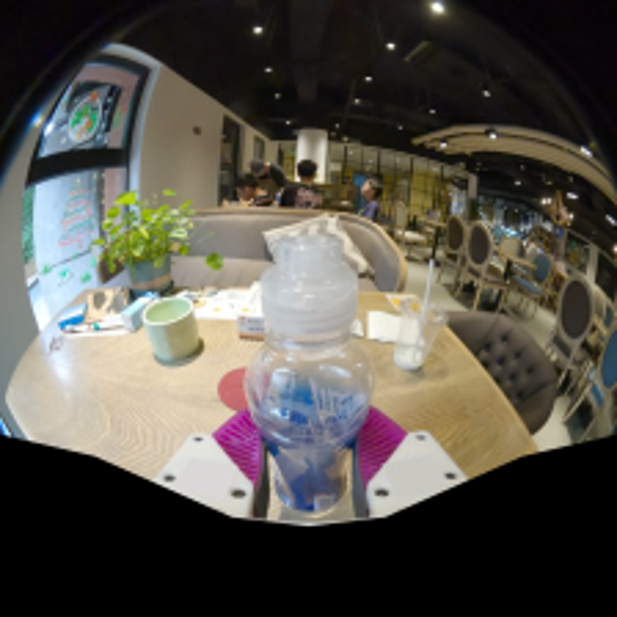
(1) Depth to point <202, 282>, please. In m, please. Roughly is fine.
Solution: 1.20 m.
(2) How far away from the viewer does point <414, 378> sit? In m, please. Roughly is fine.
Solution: 0.38 m.
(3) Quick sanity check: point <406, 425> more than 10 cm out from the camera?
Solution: Yes.
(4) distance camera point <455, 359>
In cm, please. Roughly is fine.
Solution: 43 cm.
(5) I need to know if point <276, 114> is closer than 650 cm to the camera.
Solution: Yes.
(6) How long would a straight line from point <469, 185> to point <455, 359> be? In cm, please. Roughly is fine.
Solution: 704 cm.
